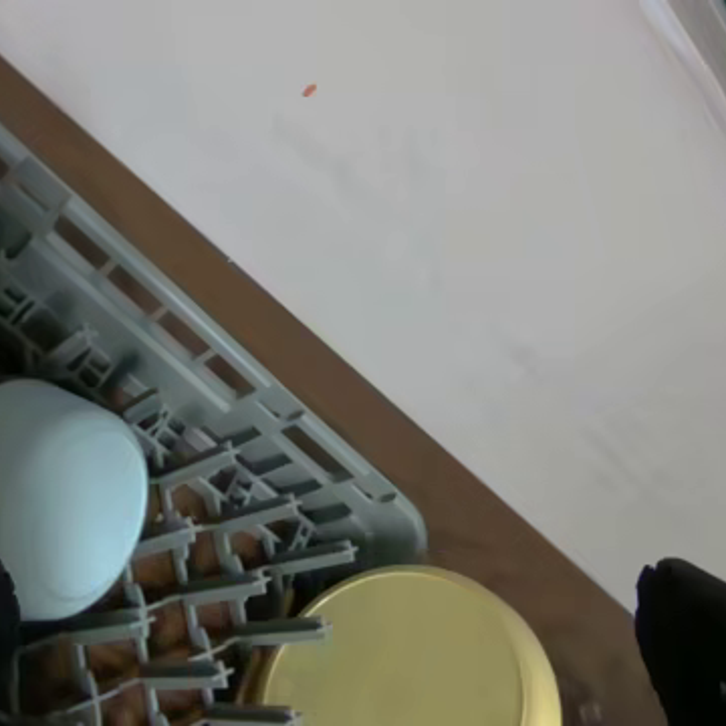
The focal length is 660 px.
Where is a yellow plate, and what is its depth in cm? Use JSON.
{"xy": [430, 658], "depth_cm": 38.1}
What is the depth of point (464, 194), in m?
0.472
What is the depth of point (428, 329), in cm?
57.7
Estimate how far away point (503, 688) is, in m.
0.353
